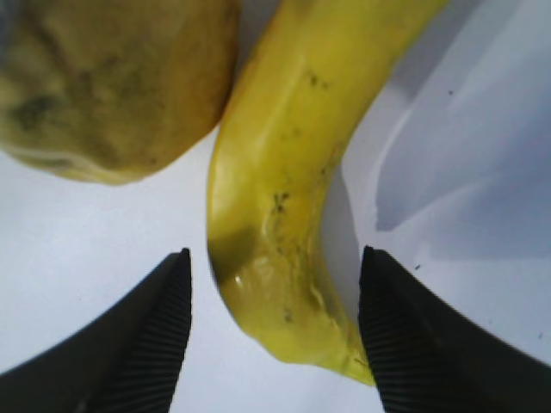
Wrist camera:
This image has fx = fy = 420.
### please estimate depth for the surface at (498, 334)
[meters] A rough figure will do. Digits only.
0.15

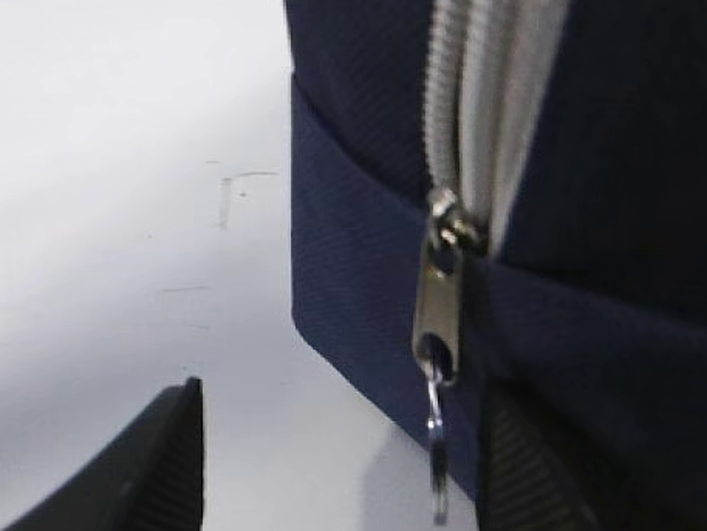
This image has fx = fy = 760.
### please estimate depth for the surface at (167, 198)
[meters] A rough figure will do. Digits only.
0.30

